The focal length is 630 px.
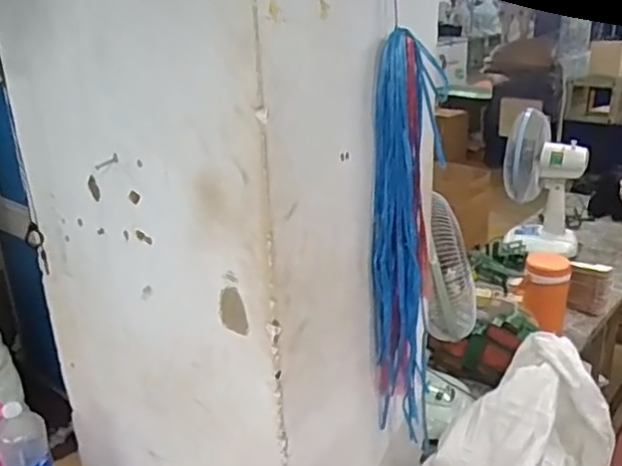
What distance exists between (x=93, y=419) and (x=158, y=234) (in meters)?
0.589

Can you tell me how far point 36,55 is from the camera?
3.175 ft

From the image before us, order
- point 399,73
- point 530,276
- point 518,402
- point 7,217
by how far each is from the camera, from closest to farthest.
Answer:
point 399,73 < point 518,402 < point 530,276 < point 7,217

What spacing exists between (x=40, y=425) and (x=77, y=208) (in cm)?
42.0

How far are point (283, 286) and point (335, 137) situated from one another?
0.223 m

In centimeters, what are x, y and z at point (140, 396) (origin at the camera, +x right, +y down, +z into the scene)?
(-32.5, 31.2, 120.2)

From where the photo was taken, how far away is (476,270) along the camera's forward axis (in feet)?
7.169

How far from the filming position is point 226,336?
949 mm

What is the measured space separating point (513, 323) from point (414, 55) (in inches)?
34.61

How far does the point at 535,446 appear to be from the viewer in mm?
1082

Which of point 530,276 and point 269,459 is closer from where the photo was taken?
point 269,459

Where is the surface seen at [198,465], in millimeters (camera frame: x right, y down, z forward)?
(-215, 446, 1212)

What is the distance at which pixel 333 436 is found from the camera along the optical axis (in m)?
1.088

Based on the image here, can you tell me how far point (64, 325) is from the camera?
4.213 ft

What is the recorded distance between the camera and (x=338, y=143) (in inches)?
35.73

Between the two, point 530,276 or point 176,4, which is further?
point 530,276

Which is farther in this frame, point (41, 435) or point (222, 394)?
point (41, 435)

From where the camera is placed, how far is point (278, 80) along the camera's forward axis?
2.535 feet

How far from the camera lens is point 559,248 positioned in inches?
91.08

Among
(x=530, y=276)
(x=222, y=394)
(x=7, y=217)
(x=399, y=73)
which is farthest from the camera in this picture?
(x=7, y=217)

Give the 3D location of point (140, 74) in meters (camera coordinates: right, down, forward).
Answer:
(-0.240, -0.223, 0.887)

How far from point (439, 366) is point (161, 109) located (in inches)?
43.15

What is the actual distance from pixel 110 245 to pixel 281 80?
1.544 ft
